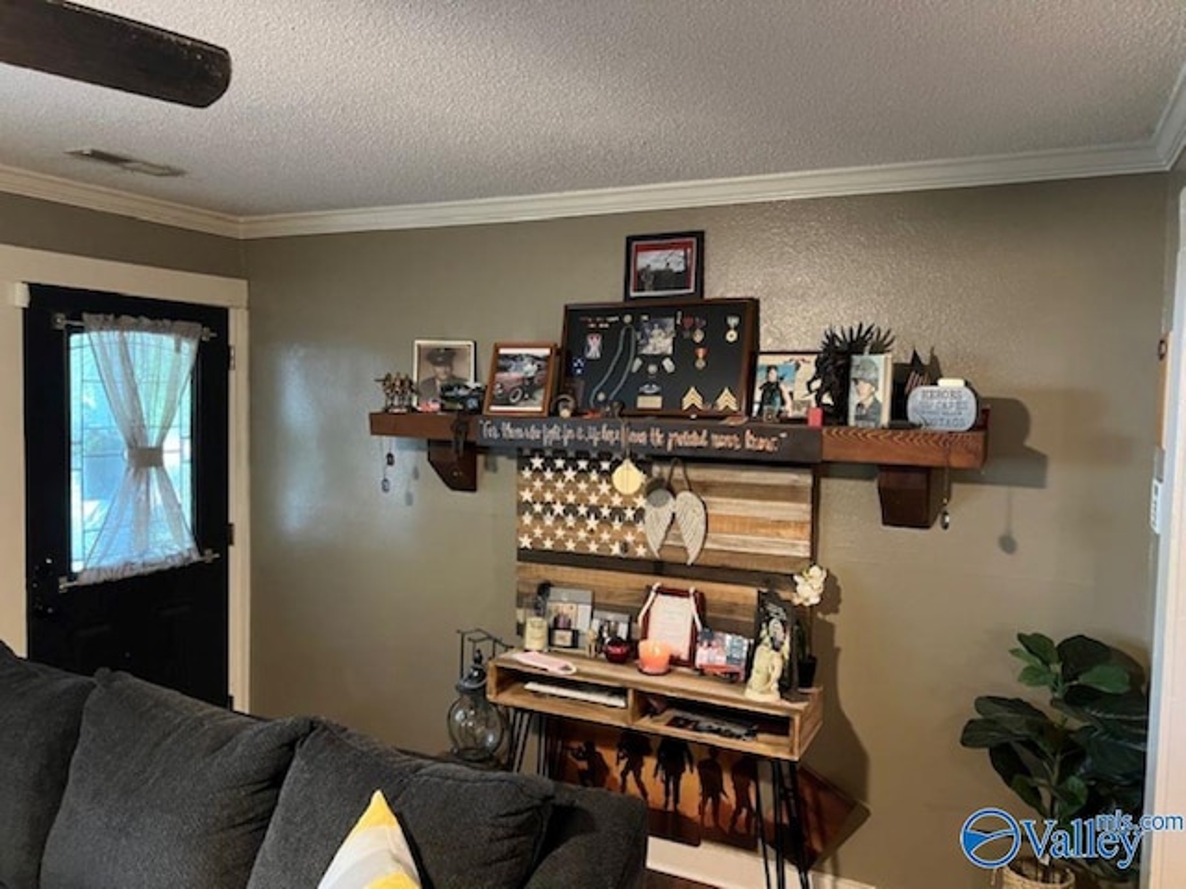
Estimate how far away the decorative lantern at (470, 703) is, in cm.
251.2
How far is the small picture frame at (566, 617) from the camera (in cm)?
323.0
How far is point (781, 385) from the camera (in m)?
2.895
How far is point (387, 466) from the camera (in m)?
3.709
